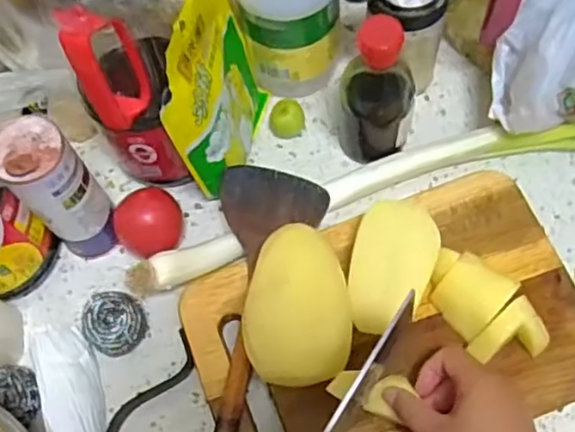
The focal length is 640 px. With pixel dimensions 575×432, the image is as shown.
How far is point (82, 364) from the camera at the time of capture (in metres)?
0.505

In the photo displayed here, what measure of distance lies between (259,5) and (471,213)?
0.786 ft

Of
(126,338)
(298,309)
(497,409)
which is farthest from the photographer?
(126,338)

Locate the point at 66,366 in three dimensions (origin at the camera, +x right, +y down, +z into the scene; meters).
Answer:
(-0.173, 0.118, 0.493)

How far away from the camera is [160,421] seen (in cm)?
49.4

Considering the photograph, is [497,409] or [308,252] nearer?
[497,409]

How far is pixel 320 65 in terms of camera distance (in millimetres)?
582

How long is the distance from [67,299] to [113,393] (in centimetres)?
9.5

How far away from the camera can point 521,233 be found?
526mm

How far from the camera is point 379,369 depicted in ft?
1.443

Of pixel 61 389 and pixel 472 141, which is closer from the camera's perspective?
pixel 61 389

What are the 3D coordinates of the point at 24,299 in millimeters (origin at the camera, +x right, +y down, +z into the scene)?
(-226, 72, 547)

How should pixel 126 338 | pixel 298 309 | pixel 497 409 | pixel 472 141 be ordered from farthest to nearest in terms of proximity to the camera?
pixel 472 141
pixel 126 338
pixel 298 309
pixel 497 409

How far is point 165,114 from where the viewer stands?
0.454 m

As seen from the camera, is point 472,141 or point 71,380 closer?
point 71,380

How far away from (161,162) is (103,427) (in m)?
0.219

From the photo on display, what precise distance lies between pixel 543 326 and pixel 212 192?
0.936 ft

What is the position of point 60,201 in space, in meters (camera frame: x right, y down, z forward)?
(-0.165, -0.010, 0.472)

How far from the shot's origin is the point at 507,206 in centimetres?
53.3

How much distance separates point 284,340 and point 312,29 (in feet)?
0.862

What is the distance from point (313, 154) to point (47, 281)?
26.1 centimetres

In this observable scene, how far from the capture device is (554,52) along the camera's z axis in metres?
0.499

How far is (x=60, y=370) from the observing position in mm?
489
